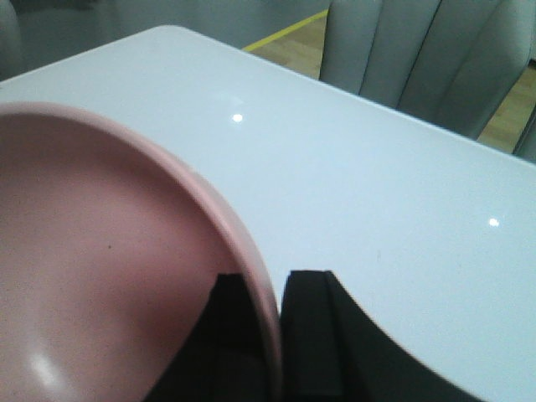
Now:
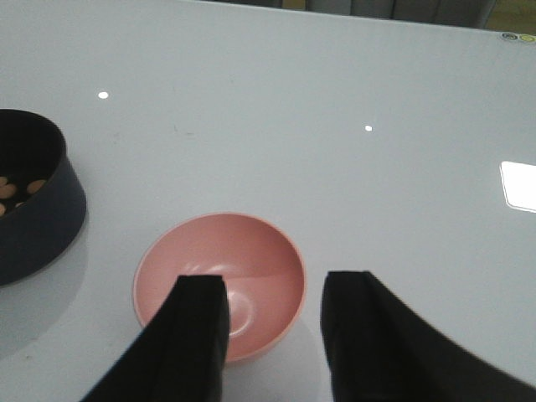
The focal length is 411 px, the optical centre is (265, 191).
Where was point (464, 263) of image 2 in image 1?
out of view
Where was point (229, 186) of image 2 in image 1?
out of view
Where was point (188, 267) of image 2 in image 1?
out of view
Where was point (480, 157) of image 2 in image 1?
out of view
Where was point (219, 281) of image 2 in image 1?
on the gripper
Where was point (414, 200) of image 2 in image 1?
out of view
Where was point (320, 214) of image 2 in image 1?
out of view
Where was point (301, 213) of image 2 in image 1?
out of view
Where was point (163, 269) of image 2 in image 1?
out of view
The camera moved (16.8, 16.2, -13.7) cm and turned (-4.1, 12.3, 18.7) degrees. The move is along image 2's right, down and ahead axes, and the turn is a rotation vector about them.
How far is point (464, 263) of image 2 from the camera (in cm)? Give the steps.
Match in image 1: out of view, so can't triangulate
Estimated depth ≈ 40.0 cm
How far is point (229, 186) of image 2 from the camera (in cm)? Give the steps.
Match in image 1: out of view, so can't triangulate
Estimated depth ≈ 47.1 cm
